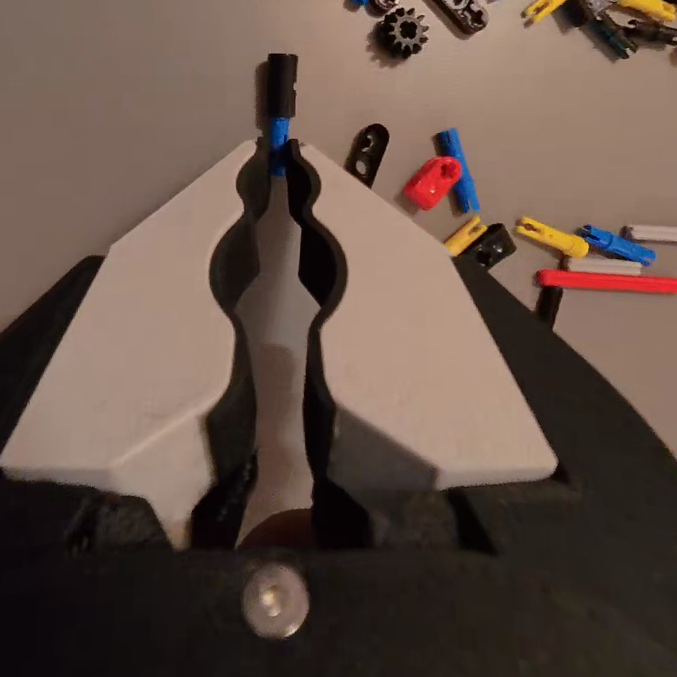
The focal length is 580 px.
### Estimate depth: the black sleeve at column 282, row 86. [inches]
5.4 inches

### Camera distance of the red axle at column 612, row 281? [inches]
7.0 inches

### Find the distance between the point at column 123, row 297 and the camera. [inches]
3.3 inches

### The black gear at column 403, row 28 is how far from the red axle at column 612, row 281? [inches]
3.8 inches

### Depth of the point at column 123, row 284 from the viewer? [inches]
3.4 inches

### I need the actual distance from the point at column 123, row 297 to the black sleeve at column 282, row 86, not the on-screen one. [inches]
3.1 inches

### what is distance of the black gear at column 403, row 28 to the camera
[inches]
5.6 inches

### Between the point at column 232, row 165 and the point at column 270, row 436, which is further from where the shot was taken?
the point at column 270, row 436

